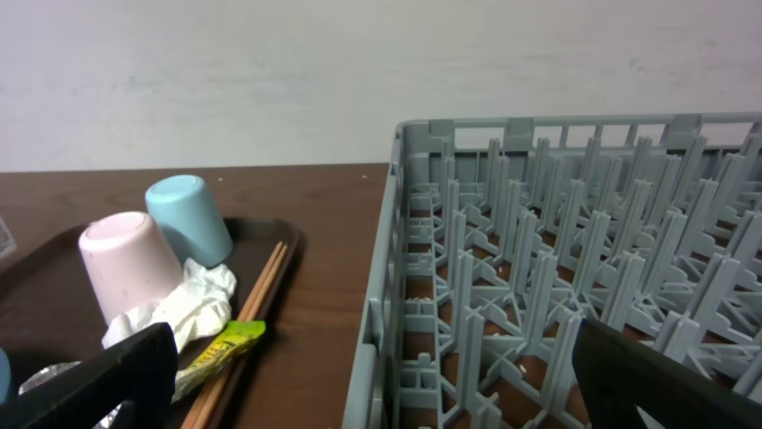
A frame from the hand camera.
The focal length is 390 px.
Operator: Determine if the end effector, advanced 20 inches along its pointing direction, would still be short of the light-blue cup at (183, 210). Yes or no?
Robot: No.
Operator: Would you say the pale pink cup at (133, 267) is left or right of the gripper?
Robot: Left.
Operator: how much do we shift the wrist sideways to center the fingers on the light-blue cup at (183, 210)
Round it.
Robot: Left 7 inches.
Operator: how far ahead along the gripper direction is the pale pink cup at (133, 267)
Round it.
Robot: Roughly 7 inches.
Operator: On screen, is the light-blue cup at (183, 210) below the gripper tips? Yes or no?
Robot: No.
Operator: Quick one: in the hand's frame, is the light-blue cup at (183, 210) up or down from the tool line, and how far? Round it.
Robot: Down 3 inches.
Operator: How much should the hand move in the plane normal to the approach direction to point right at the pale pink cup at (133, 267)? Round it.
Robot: Left 8 inches and down 4 inches.
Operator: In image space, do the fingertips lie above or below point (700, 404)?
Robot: Above.
